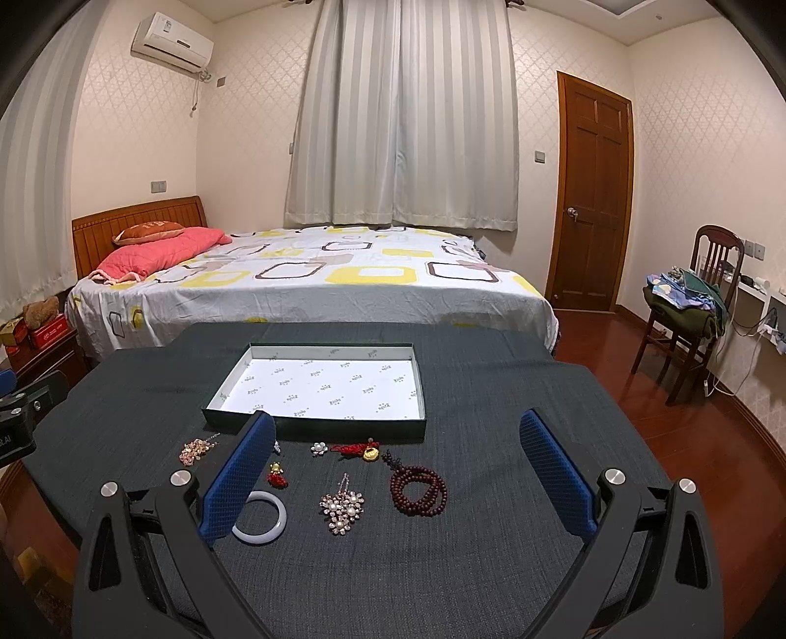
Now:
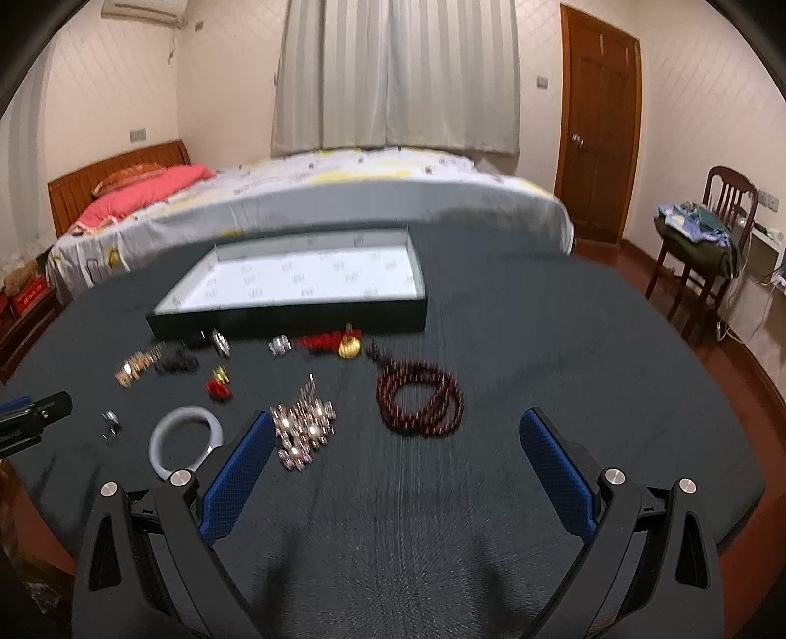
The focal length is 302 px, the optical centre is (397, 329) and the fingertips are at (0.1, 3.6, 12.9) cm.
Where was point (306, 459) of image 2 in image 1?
[346, 528]
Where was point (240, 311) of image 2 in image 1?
[286, 419]
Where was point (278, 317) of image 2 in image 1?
[316, 427]
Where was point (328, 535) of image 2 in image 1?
[362, 572]
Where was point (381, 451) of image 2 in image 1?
[394, 524]
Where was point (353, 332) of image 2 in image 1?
[373, 443]
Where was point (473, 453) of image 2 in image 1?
[451, 526]
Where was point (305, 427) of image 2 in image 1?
[345, 508]
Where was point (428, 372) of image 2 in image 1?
[425, 473]
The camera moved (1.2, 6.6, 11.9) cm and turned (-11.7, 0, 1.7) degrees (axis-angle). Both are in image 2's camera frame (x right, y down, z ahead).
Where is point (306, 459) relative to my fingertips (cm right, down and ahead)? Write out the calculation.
Same point in image 1: (346, 528)
Lens distortion: large, but it mostly cancels out here
Corrected for the turn = (346, 528) rotated by (11.7, 0, -1.7) degrees = (356, 450)
Disparity in x = 356 - 306 = 50 px
Pixels from centre = 356 - 397 = -41 px
Depth = (focal length · move right - pixels from centre · move ahead) / disparity = (302 · 1.2 - (-41) · 11.9) / 50 = (362.4 - (-487.9)) / 50 = 850.3 / 50 = 17.0 cm
Right of the camera ≈ -5.6 cm
Down from the camera ≈ 8.1 cm
Offset = (right, down, depth) - fingertips = (-5.6, 8.1, 17.0) - (0.1, 3.6, 12.9) = (-5.7, 4.5, 4.1) cm
Between the fingers? no
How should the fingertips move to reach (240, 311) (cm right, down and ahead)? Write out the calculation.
Same point in image 1: (286, 419)
Lens distortion: too large to triangulate
Depth ≈ 27.0 cm
Right of the camera ≈ -15.5 cm
Down from the camera ≈ -1.8 cm
Offset = (right, down, depth) - fingertips = (-15.5, -1.8, 27.0) - (0.1, 3.6, 12.9) = (-15.6, -5.4, 14.1) cm
Between the fingers? no
